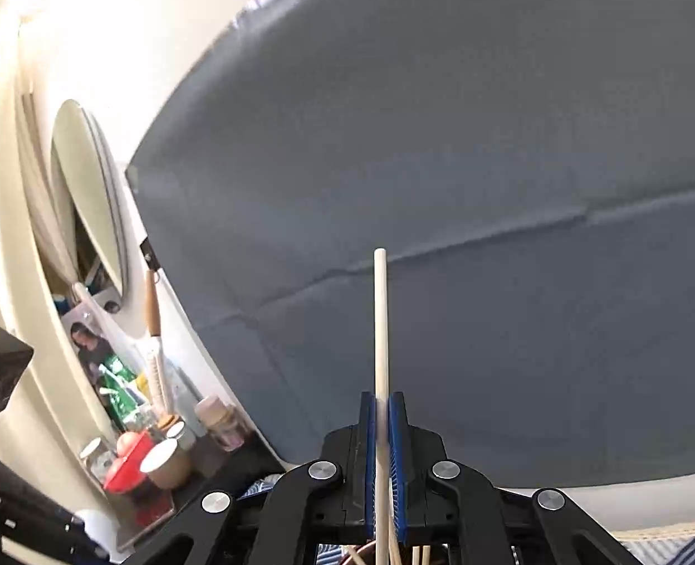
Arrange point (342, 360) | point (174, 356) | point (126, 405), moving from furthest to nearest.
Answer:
point (126, 405)
point (174, 356)
point (342, 360)

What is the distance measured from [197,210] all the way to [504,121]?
0.365m

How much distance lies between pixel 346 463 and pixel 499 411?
0.264 m

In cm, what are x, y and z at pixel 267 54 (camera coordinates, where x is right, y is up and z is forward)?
(-7.8, 21.4, 26.4)

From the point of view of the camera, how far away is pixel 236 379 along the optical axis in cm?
54.4

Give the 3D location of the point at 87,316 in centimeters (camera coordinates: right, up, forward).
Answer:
(-89.2, -8.6, 91.6)

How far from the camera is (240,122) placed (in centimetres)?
31.2

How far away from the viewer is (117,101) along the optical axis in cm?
43.0

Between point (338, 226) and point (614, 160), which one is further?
point (338, 226)

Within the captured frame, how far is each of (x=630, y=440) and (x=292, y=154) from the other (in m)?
0.419

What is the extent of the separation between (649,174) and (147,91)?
0.574 metres

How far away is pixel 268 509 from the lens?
0.060m

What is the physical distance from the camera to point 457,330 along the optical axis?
27.7cm

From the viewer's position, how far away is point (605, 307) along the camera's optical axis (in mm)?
198

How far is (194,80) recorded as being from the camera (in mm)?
324

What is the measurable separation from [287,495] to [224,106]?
14.38 inches

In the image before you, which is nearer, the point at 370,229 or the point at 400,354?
the point at 370,229

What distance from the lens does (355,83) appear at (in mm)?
237

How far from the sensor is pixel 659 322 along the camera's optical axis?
174 millimetres

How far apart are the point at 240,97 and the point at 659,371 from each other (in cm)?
45.7

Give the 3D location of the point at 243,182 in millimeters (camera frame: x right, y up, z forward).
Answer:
(-112, 108, 344)

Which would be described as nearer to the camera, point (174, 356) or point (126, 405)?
point (174, 356)

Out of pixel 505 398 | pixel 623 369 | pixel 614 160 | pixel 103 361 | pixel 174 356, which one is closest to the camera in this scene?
pixel 614 160
